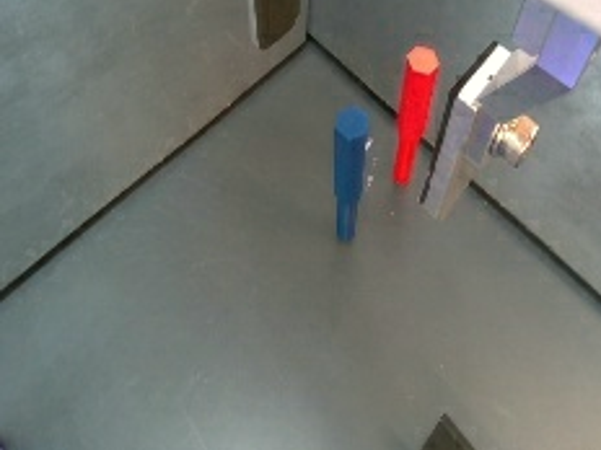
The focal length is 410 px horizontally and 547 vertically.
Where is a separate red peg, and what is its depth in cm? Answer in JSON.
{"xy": [415, 115], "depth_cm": 30.1}
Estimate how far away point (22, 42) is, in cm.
30.4
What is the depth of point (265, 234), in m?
0.335
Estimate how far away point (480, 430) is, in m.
0.266
